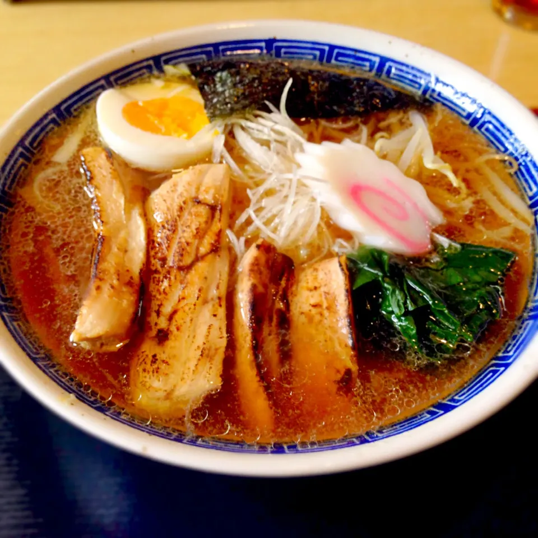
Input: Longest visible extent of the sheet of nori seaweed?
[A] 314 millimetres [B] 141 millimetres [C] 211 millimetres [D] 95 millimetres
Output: D
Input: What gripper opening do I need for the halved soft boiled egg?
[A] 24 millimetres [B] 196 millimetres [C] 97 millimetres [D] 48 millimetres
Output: D
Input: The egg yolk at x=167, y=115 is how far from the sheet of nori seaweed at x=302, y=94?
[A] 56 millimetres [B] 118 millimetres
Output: A
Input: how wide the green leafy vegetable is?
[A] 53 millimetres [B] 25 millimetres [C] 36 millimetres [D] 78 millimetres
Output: A
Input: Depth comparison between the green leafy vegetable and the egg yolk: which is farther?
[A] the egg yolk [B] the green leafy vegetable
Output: A
